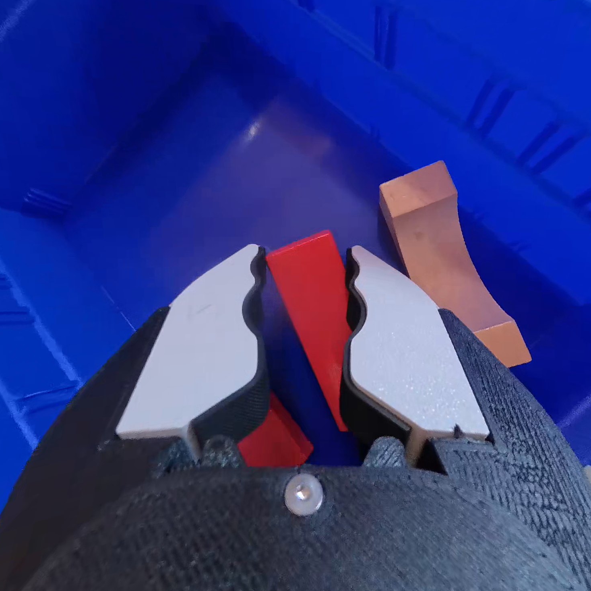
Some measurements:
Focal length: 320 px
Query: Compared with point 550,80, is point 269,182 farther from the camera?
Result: yes
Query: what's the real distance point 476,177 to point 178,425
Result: roughly 14.5 cm
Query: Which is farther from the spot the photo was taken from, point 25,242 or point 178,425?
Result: point 25,242
